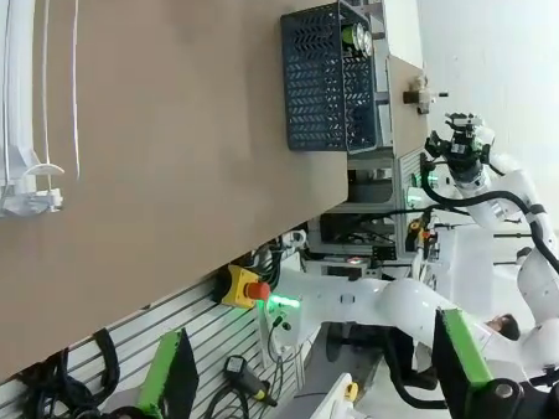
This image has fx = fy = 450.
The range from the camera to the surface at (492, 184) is 39.6 in.
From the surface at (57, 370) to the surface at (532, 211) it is 39.0 in.
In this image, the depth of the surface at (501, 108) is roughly 164.4 in.
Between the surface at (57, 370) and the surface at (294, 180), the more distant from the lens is the surface at (294, 180).
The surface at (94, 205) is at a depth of 18.4 in.
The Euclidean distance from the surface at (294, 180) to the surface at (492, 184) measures 19.5 in.
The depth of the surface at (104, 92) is 18.6 in.
